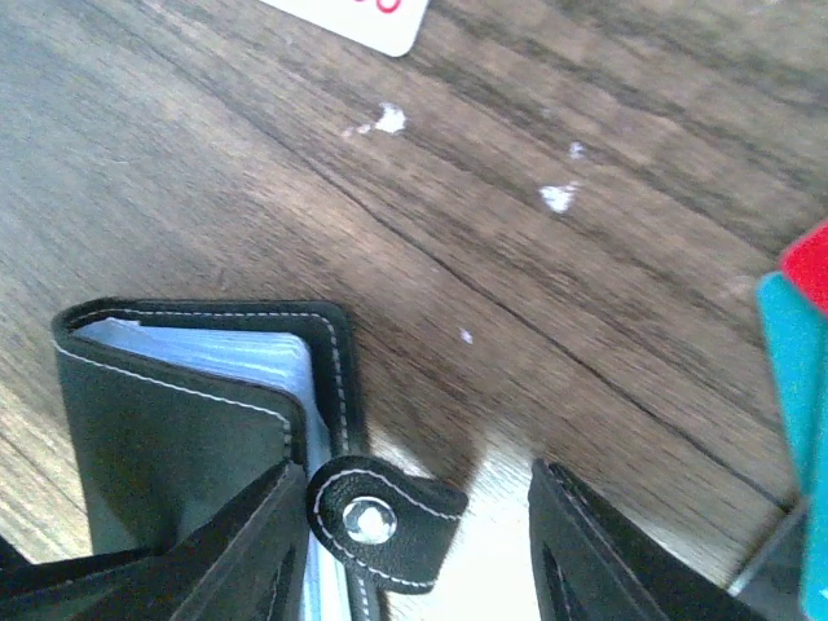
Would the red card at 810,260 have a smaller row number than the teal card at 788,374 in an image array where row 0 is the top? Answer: yes
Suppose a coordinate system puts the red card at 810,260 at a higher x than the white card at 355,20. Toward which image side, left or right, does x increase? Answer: right
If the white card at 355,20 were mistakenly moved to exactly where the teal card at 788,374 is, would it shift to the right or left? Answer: right
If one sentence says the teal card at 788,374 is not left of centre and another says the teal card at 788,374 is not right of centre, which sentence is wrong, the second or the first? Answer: the second
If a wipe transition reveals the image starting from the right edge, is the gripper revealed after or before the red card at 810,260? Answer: after
